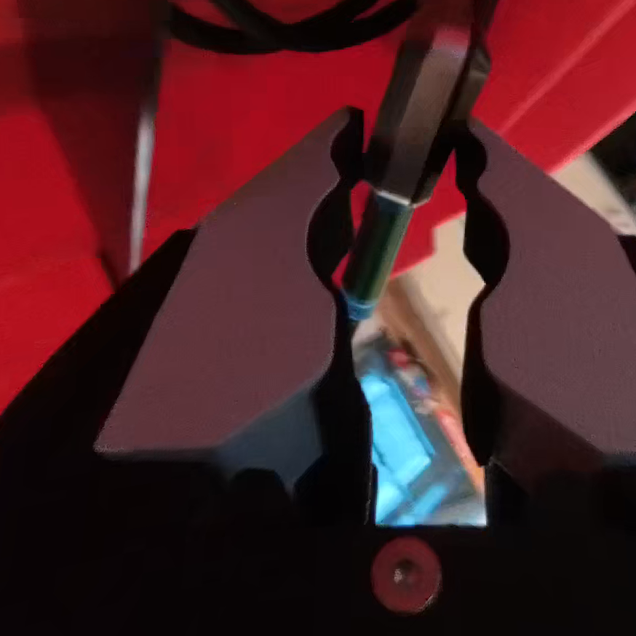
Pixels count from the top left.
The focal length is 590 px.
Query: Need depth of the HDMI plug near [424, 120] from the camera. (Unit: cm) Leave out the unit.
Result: 11.2
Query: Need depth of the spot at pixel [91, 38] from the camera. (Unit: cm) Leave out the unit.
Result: 11.6
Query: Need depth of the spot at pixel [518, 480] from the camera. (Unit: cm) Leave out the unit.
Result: 7.9
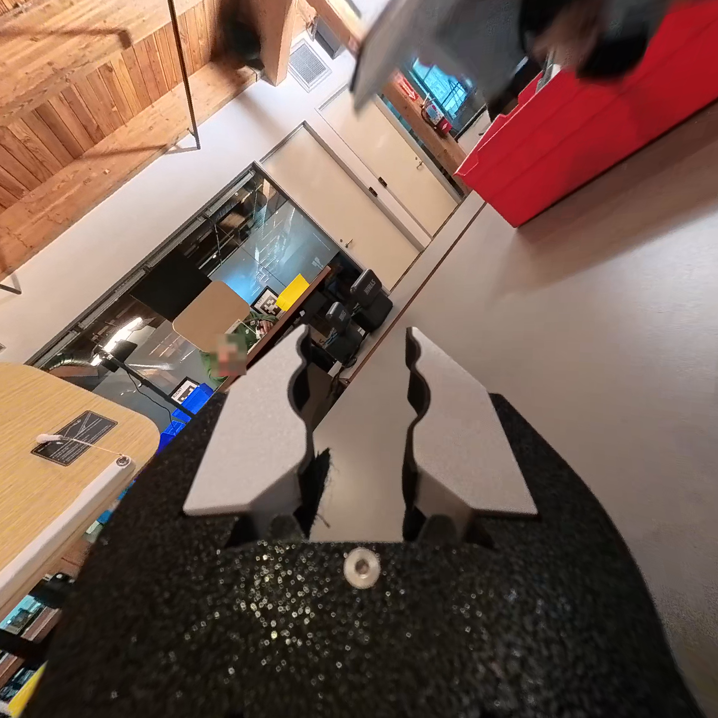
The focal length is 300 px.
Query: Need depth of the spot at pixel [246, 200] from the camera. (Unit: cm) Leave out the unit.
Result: 383.6
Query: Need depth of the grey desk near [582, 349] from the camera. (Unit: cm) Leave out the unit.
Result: 17.7
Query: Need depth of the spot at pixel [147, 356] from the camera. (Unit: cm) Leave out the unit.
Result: 343.1
